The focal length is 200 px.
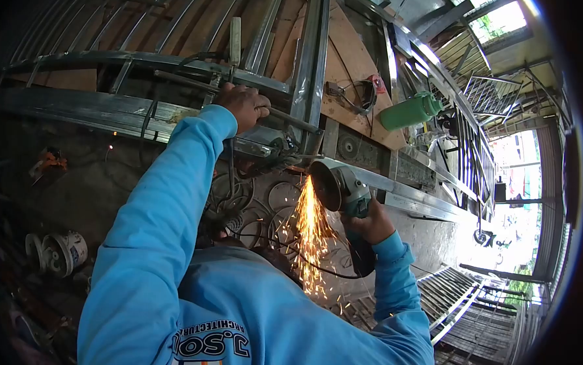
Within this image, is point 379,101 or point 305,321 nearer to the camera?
point 305,321

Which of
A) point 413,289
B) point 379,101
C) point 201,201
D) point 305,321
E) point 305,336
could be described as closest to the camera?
point 305,336

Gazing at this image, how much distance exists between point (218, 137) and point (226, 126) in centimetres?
2.6

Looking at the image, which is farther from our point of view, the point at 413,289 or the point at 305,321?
the point at 413,289

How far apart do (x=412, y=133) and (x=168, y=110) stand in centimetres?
98.1

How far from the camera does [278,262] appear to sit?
0.474 m

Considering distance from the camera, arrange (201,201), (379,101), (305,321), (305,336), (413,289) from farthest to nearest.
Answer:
(379,101)
(413,289)
(201,201)
(305,321)
(305,336)

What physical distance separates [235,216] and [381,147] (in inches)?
33.81

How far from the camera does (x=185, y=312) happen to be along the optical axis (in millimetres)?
176

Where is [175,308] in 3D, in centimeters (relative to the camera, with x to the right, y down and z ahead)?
(-11.6, 13.4, 15.4)

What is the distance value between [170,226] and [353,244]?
0.338m

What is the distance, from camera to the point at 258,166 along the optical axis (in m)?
0.403

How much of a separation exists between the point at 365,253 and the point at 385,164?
490 millimetres

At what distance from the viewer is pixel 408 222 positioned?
1.736m

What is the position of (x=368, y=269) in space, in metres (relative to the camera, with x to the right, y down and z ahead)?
(0.173, 0.189, 0.391)

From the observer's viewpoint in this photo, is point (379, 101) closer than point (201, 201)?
No

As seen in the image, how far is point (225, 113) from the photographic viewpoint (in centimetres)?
29.9

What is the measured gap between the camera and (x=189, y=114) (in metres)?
0.340

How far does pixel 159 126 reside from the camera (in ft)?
1.022

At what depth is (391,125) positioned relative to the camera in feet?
2.162

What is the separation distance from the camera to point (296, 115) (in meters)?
0.432

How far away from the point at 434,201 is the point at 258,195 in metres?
1.009

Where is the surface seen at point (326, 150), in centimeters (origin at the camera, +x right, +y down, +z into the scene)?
(10.6, -9.3, 59.3)
